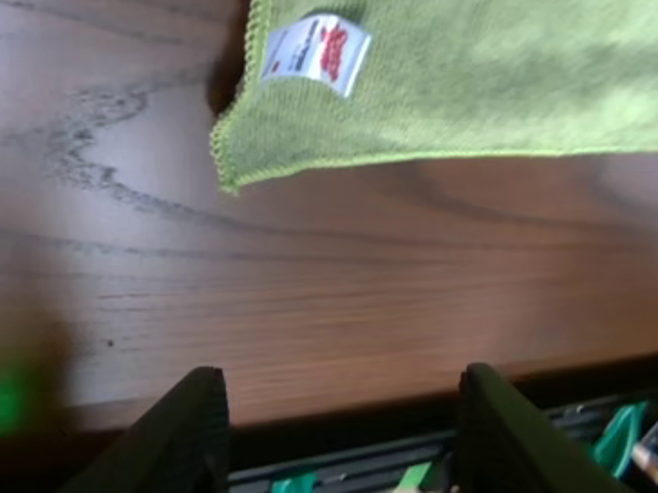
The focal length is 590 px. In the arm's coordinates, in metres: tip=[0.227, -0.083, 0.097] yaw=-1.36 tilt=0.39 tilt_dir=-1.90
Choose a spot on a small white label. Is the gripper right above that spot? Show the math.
Small white label: pixel (317, 49)
Spot straight below the gripper: (221, 114)
Error right in the image ≈ 0.030 m
Error up in the image ≈ 0.013 m
Image right, in the arm's axes = (cos(yaw), sin(yaw)) = (cos(-1.36), sin(-1.36)) = (0.209, -0.978)
Image up, in the arm's axes = (-sin(yaw), cos(yaw)) = (0.978, 0.209)
Move = error right · image right + error up · image up = 0.030 · (0.209, -0.978) + 0.013 · (0.978, 0.209) = (0.019, -0.027) m
Target = tip + move = (0.227, -0.083) + (0.019, -0.027) = (0.246, -0.110) m
Distance to move = √(0.019² + (-0.027)²) = 0.033 m
Lined up (within 0.02 m)? 0.033 ≥ 0.02, so no
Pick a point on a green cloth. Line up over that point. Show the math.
Green cloth: pixel (610, 4)
Spot straight below the gripper: (221, 114)
Error right in the image ≈ 0.139 m
Error up in the image ≈ 0.011 m
Image right, in the arm's axes = (cos(yaw), sin(yaw)) = (cos(-1.36), sin(-1.36)) = (0.209, -0.978)
Image up, in the arm's axes = (-sin(yaw), cos(yaw)) = (0.978, 0.209)
Move = error right · image right + error up · image up = 0.139 · (0.209, -0.978) + 0.011 · (0.978, 0.209) = (0.040, -0.134) m
Target = tip + move = (0.227, -0.083) + (0.040, -0.134) = (0.267, -0.217) m
Distance to move = √(0.040² + (-0.134)²) = 0.140 m
Lined up before moving (within 0.02 m)? 0.140 ≥ 0.02, so no
